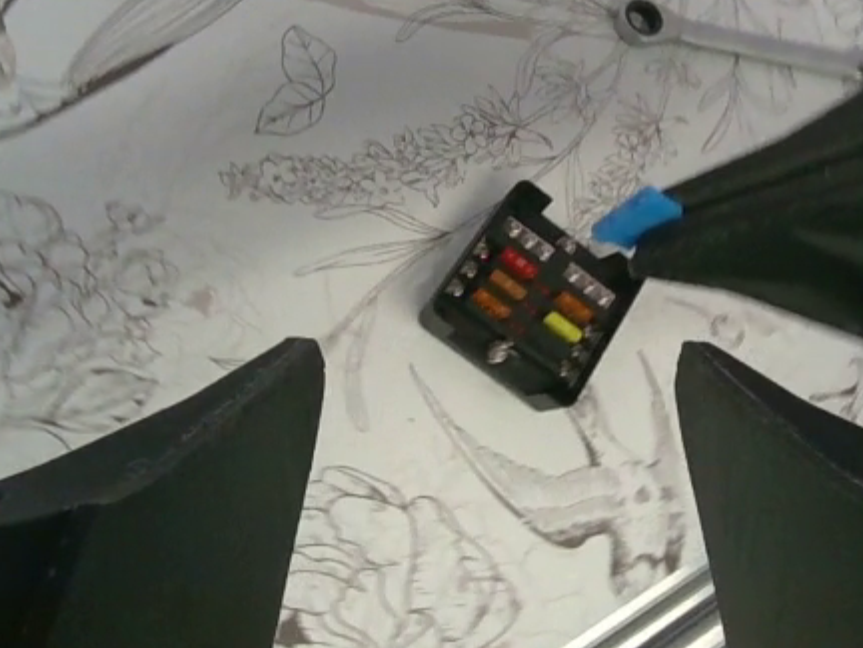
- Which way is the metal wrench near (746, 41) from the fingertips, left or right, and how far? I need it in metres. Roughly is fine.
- 0.17 metres to the right, roughly.
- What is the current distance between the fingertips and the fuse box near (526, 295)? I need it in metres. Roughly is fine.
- My estimate: 0.24 metres.
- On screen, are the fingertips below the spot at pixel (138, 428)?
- No.
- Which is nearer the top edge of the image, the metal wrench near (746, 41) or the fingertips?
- The metal wrench near (746, 41) is closer to the top edge than the fingertips.
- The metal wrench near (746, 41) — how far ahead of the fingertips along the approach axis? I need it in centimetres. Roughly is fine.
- Looks like 36 centimetres.
